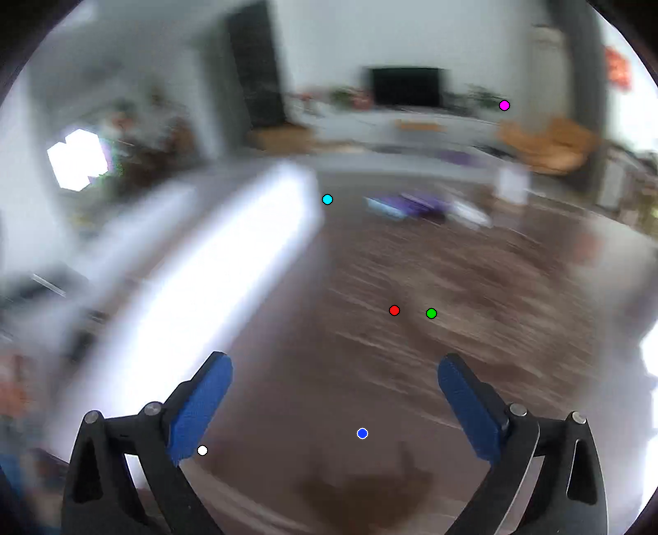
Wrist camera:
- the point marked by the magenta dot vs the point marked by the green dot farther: point marked by the magenta dot
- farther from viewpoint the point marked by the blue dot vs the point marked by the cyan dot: point marked by the cyan dot
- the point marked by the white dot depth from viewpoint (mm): 147
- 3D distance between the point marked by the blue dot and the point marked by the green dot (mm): 113
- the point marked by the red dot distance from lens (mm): 213
